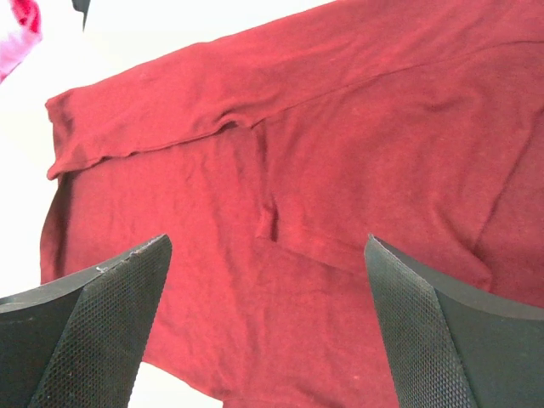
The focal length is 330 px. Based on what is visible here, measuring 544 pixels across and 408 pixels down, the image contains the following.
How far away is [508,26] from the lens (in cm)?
21.2

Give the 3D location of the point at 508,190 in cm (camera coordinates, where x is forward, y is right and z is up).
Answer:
(20.7, 14.4, 0.7)

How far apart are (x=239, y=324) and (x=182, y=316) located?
75 millimetres

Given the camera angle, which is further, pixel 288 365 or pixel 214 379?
pixel 214 379

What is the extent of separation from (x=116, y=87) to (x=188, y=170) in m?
0.179

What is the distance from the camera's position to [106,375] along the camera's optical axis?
0.097 m

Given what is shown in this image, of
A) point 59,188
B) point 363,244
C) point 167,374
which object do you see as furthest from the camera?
point 59,188

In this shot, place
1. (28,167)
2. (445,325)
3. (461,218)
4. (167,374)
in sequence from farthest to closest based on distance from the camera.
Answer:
(28,167) → (167,374) → (461,218) → (445,325)

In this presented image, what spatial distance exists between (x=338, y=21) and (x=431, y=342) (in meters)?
0.257

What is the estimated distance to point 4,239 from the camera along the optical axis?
583 millimetres

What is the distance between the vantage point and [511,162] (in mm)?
205

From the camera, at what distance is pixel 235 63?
0.316 meters

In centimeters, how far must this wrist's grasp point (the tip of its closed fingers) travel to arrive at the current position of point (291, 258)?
13.9

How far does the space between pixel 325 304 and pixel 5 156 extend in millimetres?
653

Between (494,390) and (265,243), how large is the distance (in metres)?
0.241

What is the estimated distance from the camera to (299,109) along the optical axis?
0.283 m

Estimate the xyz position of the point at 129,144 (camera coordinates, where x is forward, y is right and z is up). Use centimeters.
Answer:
(40.2, -18.2, 7.0)

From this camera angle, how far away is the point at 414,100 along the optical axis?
0.782 feet

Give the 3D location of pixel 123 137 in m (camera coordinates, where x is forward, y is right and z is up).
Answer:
(0.407, -0.191, 0.079)

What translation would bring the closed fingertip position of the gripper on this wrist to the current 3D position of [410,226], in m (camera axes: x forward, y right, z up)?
(0.087, 0.098, 0.001)

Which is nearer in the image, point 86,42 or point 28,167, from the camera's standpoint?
point 86,42

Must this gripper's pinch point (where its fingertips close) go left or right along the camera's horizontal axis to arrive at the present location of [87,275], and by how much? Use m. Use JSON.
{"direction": "left", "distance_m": 0.050}

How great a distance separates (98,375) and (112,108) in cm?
41.4

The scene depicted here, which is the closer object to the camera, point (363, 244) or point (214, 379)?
point (363, 244)

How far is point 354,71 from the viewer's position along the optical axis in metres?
0.260

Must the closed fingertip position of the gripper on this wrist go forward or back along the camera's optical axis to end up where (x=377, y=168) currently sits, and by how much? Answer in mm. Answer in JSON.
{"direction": "forward", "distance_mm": 101}

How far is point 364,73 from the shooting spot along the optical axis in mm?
256
